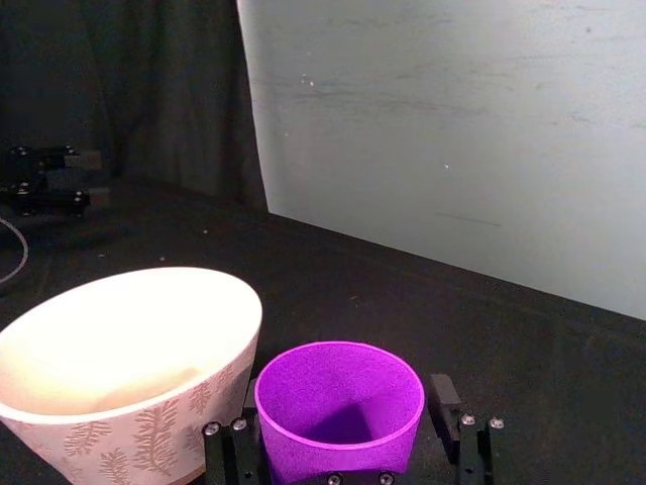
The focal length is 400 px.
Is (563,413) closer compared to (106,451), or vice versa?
(106,451)

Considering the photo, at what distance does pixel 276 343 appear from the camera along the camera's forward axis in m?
0.327

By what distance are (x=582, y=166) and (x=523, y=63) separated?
177mm

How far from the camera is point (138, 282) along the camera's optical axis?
26.1cm

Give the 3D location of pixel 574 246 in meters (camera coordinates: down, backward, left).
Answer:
(0.004, -0.624, -0.399)

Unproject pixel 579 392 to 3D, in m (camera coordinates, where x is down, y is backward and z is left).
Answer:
(0.101, -0.265, -0.173)

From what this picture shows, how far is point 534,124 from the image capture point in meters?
0.607

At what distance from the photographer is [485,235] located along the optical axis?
0.713 m

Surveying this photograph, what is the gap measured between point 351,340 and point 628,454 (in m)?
0.186

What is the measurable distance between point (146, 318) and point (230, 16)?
2.565ft

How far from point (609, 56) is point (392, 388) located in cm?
59.9

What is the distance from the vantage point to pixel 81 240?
0.519 metres

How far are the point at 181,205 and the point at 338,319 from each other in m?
0.412

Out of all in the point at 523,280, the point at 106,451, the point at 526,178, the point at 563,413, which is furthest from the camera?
the point at 523,280

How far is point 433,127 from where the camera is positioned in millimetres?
710

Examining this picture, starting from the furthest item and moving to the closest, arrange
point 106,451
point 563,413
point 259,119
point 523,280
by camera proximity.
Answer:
point 259,119 → point 523,280 → point 563,413 → point 106,451

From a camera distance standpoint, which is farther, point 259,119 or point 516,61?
point 259,119

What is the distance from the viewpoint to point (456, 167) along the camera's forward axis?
2.318 feet

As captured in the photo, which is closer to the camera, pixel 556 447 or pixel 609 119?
pixel 556 447

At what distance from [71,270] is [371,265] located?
0.339 m

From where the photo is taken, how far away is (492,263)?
0.723m

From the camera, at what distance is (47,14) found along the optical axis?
699mm

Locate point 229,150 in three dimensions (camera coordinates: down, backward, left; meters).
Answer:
(-0.218, -0.929, 0.217)
